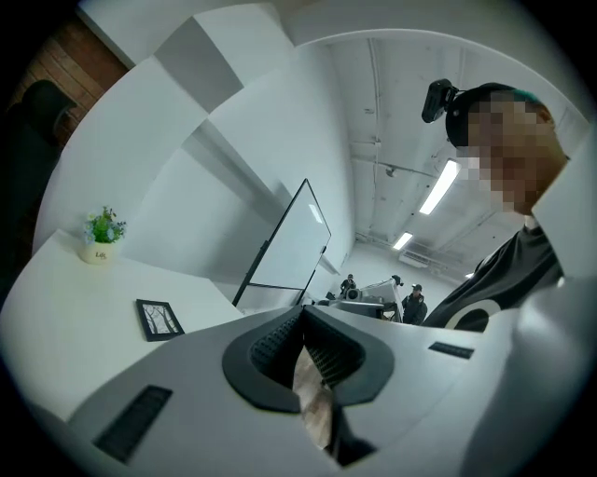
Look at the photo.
closer one (the spot at pixel (315,219), the spot at pixel (375,190)) = the spot at pixel (315,219)
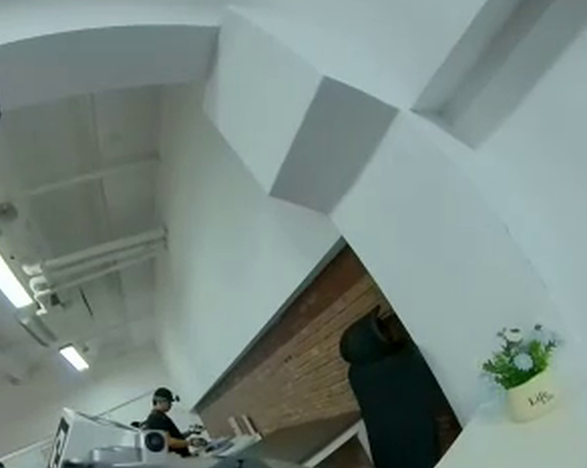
closer one (the spot at pixel (77,402), the spot at pixel (71,127)) = the spot at pixel (71,127)
